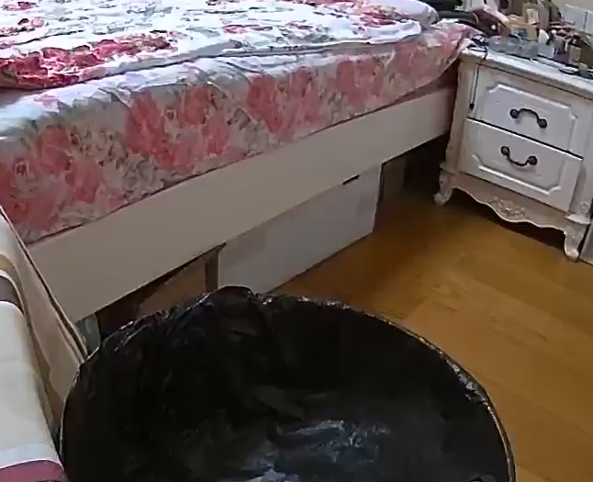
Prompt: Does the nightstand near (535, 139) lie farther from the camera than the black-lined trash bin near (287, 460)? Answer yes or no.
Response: yes

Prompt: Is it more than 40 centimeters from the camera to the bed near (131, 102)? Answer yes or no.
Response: yes

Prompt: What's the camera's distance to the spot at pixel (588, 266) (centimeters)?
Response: ~116.8 centimeters

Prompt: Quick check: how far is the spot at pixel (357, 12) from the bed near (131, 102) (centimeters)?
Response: ~62.8 centimeters

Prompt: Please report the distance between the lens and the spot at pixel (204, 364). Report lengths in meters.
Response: ~0.335 meters

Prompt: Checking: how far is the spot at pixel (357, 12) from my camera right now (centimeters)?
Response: ~110.1 centimeters

